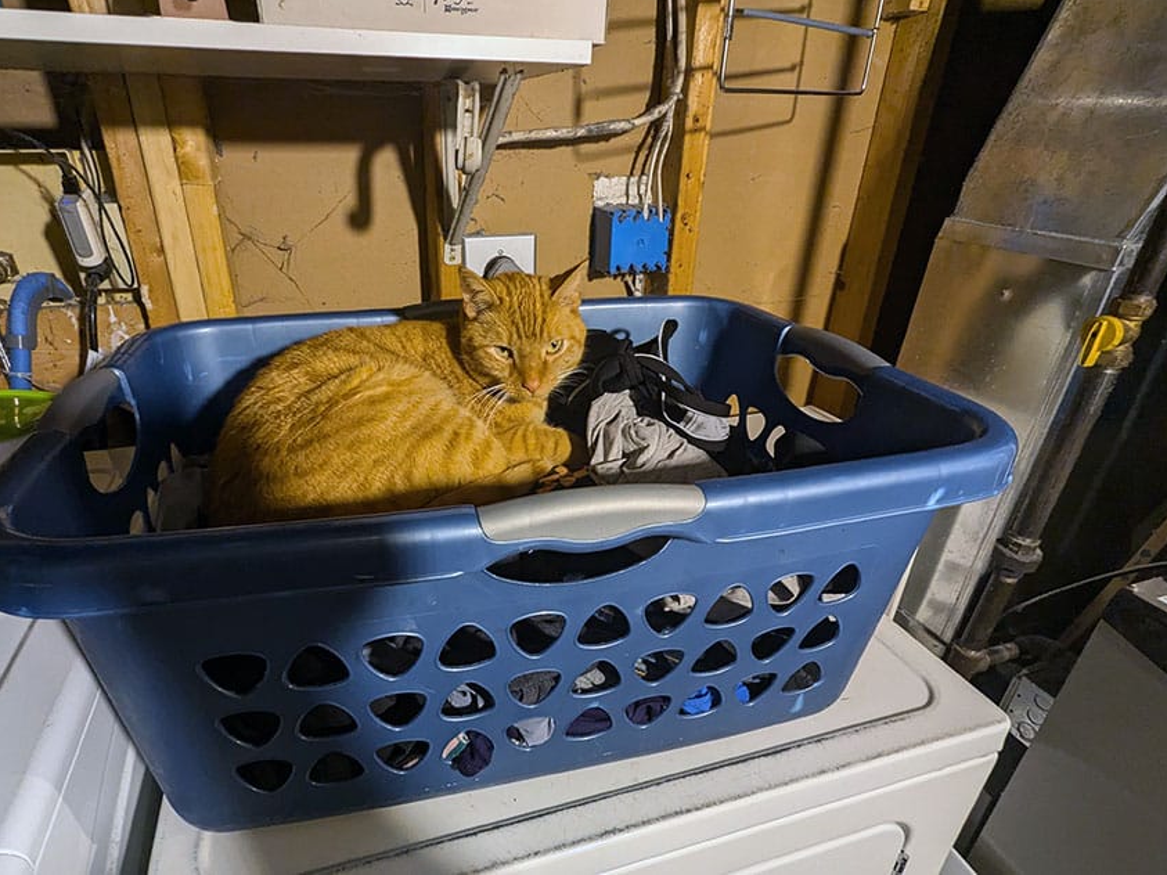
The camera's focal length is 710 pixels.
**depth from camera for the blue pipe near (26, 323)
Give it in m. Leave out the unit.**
0.764

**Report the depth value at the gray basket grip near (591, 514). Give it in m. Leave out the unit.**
0.384

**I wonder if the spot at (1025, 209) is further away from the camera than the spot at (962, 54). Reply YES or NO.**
NO.

